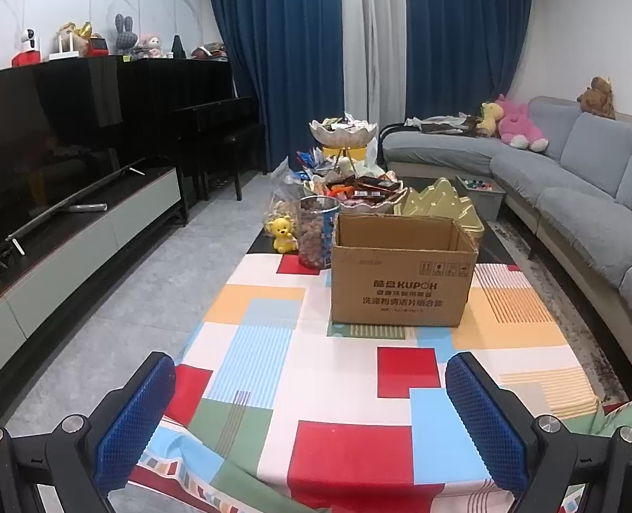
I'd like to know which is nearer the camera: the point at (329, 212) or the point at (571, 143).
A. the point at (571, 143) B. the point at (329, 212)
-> B.
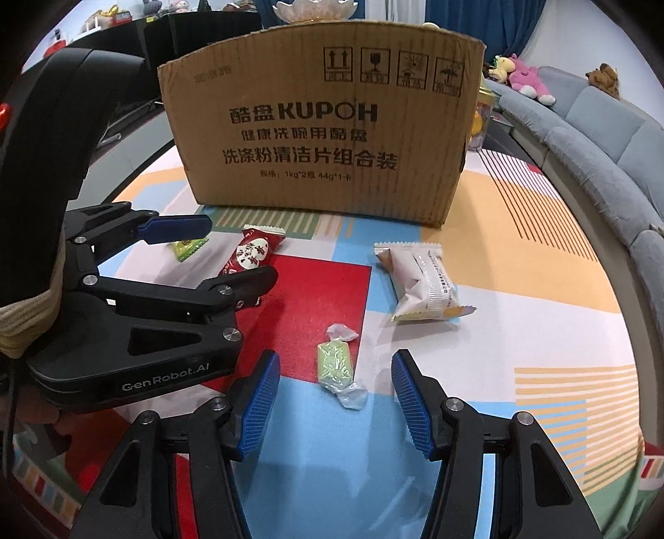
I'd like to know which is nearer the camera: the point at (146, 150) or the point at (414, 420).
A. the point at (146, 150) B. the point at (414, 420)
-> B.
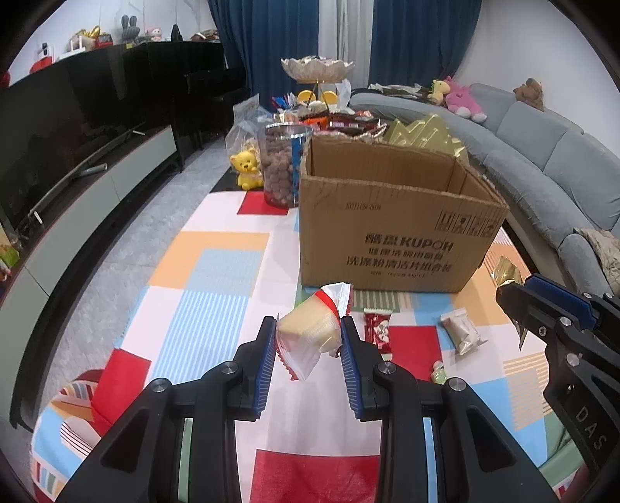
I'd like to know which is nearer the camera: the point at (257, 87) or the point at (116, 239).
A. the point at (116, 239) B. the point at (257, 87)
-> A.
